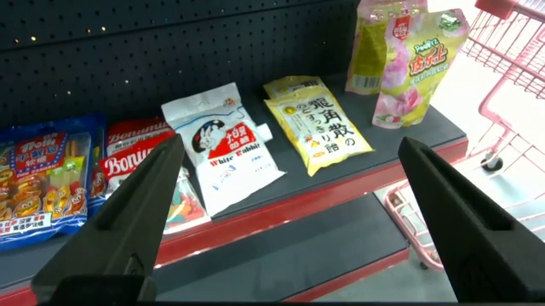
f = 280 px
what depth is point x=477, y=178 at
I need it in centimetres. Digits only.
108.7

So how far away from us is point x=129, y=112 in this picture (centimetres)? Digits only.
54.5

Camera-to-point x=78, y=151 range (centimetres)? Digits only.
45.0

